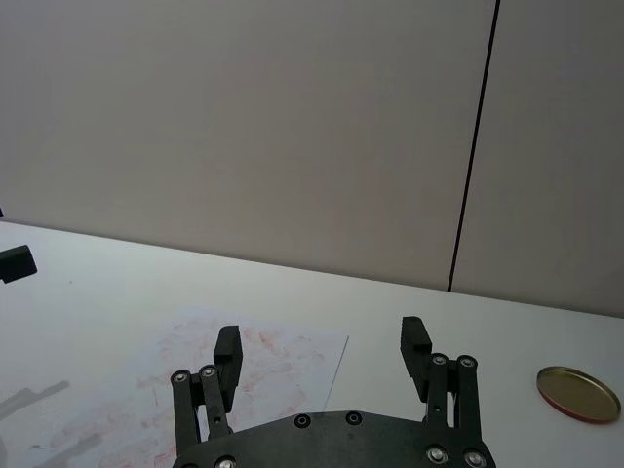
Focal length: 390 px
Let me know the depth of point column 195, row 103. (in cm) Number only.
53.1

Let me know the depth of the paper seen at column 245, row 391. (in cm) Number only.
36.2

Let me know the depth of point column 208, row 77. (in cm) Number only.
51.2

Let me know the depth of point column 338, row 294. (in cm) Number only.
52.3

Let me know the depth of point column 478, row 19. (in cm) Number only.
40.9

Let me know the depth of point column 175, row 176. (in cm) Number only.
58.7

